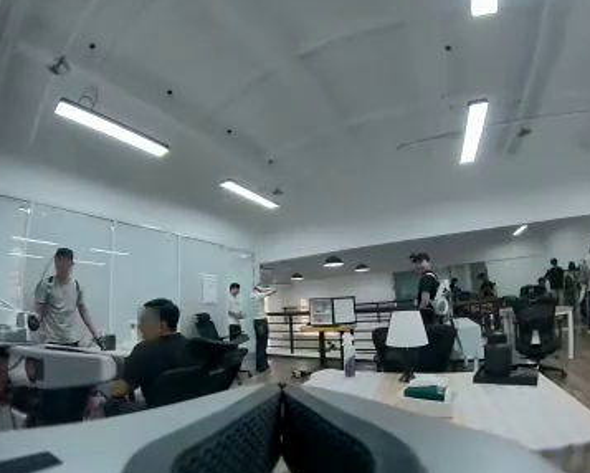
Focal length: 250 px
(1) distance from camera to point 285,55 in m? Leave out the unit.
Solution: 2.55
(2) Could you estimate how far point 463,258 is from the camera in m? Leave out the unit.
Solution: 5.61
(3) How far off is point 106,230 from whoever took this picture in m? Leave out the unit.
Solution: 2.88
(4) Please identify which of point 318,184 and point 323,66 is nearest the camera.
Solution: point 323,66
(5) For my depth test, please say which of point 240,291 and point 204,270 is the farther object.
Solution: point 240,291
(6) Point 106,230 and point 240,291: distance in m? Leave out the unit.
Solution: 2.77
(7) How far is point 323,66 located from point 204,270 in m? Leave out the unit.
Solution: 3.59
